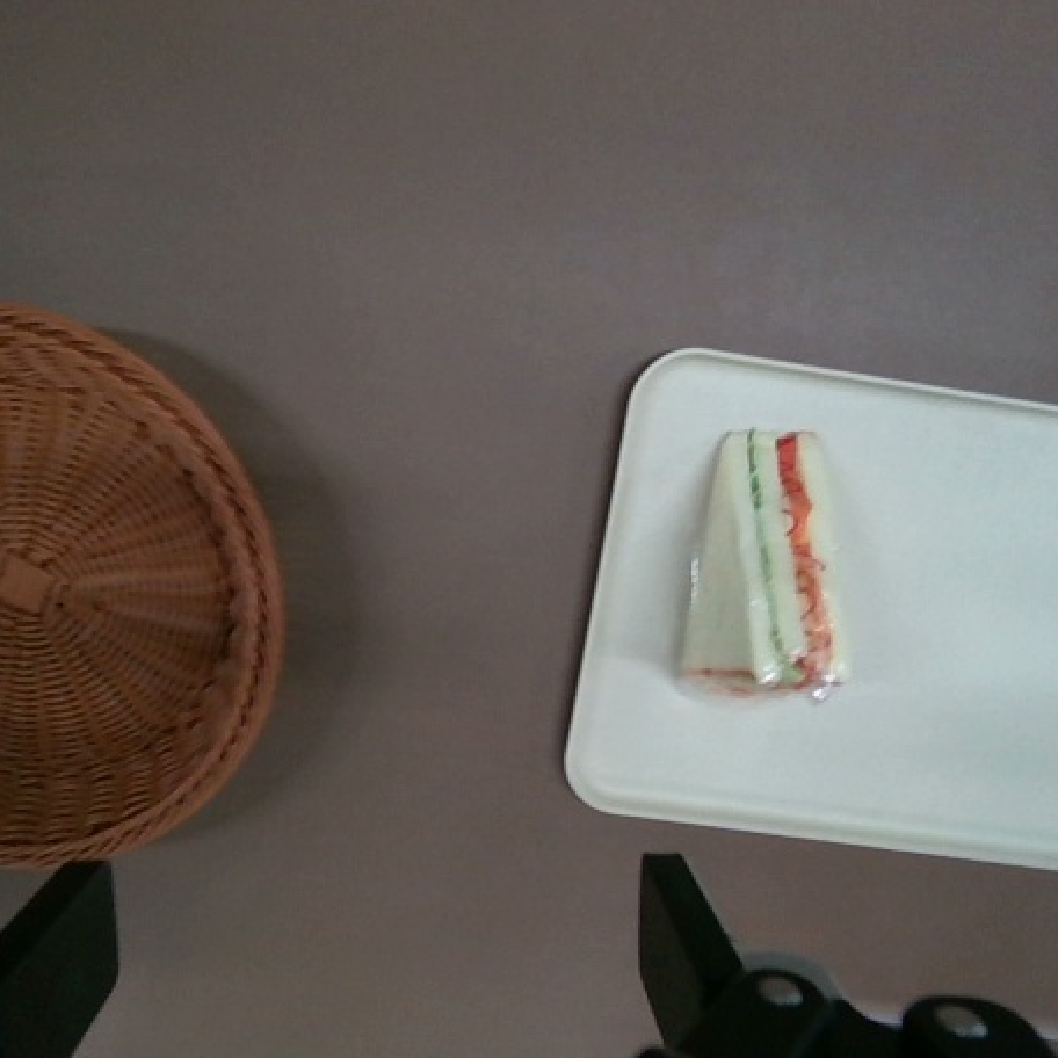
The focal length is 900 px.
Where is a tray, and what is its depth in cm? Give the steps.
Location: (1045, 697)
Endpoints: (880, 847), (953, 391)
Span in pixels = sqrt((953 - 880)**2 + (847 - 391)**2) = 462 px
True span ~ 27.0 cm
Distance from the camera = focal length * true span / span in pixels = 900 * 27.0 / 462 = 52.6 cm
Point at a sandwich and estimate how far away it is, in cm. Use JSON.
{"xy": [766, 569], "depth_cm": 43.4}
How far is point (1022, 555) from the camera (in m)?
0.50
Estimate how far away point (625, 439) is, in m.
0.48
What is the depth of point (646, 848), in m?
0.54
